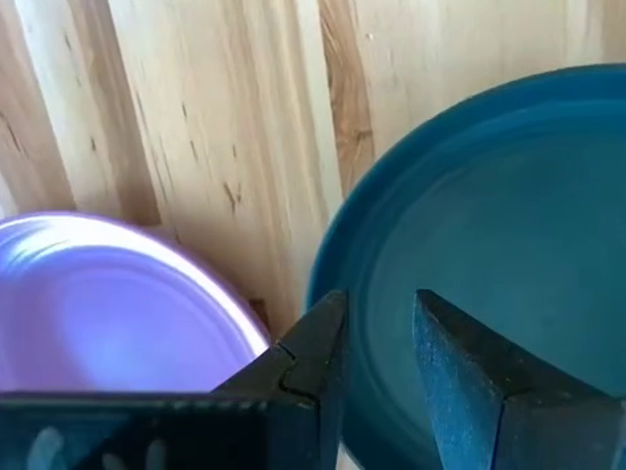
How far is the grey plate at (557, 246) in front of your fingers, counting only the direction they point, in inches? 2.5in
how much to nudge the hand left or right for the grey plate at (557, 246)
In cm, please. right by 7.4cm
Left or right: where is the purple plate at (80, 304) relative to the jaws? left
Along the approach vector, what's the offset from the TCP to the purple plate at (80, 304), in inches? 3.9in
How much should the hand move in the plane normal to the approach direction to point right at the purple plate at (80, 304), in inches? left by 5.9in, down by 2.2in
